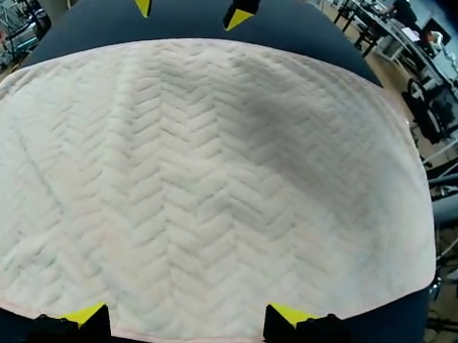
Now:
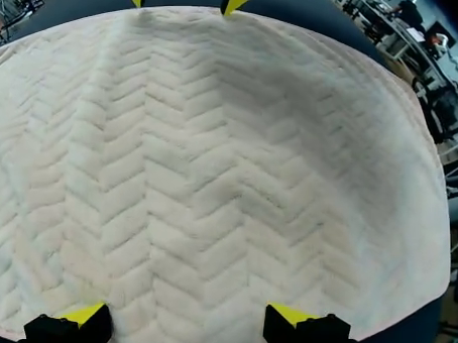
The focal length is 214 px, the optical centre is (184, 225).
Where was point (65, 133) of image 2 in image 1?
[97, 158]
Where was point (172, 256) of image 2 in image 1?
[183, 250]
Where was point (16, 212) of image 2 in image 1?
[59, 219]
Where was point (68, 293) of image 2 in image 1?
[103, 280]
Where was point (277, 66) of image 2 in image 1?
[264, 96]
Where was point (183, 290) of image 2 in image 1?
[191, 273]
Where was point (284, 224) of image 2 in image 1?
[264, 225]
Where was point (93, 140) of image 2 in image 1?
[121, 165]
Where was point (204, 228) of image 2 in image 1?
[205, 229]
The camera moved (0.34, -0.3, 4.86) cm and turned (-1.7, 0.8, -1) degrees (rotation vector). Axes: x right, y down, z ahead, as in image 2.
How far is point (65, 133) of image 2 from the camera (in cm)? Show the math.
Same point in image 1: (97, 158)
Lens distortion: too large to triangulate
Depth by eye ≈ 11.9 cm
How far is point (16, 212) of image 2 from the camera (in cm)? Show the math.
Same point in image 1: (59, 219)
Lens distortion: too large to triangulate
Depth by eye ≈ 11.1 cm
